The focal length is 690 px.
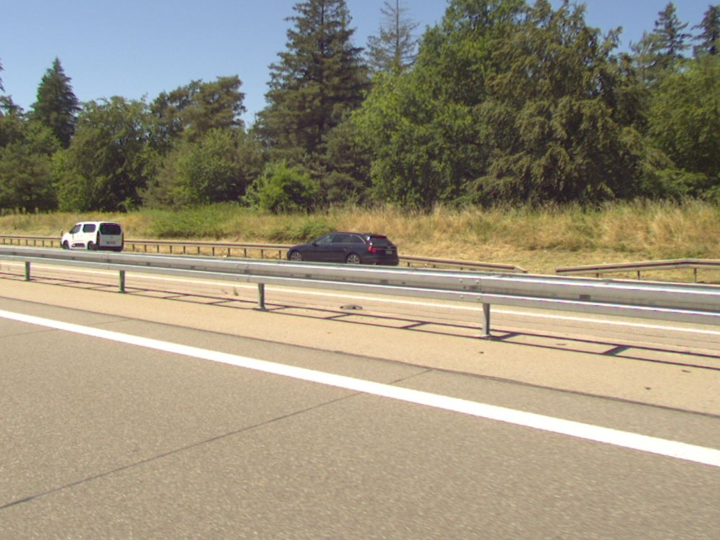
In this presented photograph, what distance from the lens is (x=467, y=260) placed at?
3103cm

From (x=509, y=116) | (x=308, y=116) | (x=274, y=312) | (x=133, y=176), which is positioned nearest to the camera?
(x=274, y=312)

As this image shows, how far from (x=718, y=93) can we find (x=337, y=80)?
103 ft

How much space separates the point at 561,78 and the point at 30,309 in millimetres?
37285

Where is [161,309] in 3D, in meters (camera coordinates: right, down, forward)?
(-3.23, 0.63, 11.20)

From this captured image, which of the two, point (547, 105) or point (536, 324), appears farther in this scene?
point (547, 105)

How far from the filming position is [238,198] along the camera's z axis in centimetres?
6222

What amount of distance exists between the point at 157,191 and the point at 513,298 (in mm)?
64674

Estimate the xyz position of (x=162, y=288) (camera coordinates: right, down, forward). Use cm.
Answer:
(-445, 39, 1540)

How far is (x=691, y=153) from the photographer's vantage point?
4174 cm

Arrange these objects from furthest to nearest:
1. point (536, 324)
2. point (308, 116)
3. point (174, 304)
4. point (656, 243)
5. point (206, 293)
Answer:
1. point (308, 116)
2. point (656, 243)
3. point (206, 293)
4. point (174, 304)
5. point (536, 324)

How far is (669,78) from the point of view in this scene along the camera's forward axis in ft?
166

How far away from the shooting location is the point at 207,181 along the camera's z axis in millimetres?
58210

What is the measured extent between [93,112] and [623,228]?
63887 mm

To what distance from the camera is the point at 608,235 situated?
94.7 feet

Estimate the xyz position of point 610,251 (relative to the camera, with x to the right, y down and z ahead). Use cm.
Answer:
(981, -73, 2795)

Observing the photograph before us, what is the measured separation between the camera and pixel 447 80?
50228mm

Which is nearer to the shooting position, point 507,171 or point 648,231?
point 648,231

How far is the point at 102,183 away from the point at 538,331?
72536mm

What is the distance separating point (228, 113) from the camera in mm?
69599

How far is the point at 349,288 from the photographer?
370 inches

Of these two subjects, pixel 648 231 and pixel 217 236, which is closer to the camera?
pixel 648 231

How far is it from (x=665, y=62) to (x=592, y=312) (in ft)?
166
